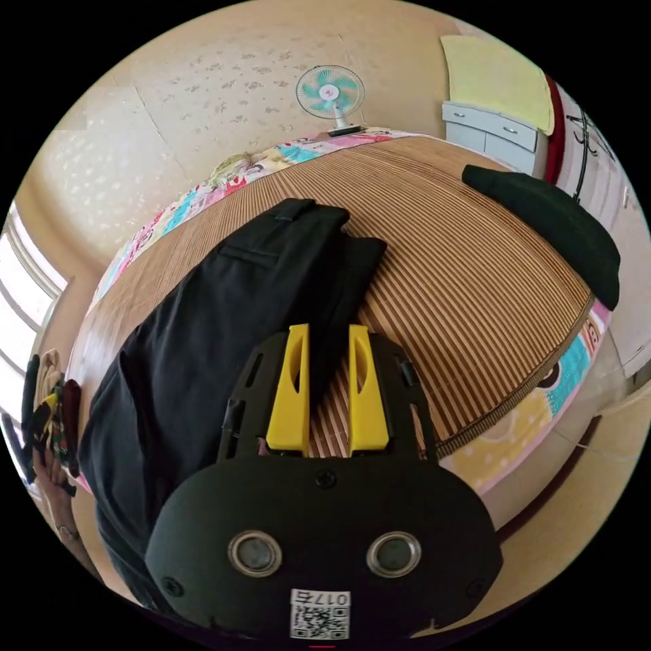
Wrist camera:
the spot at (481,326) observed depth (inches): 5.1
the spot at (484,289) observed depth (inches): 5.7
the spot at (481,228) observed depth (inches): 7.1
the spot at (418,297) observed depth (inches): 6.2
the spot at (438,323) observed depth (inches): 5.6
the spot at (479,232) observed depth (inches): 7.0
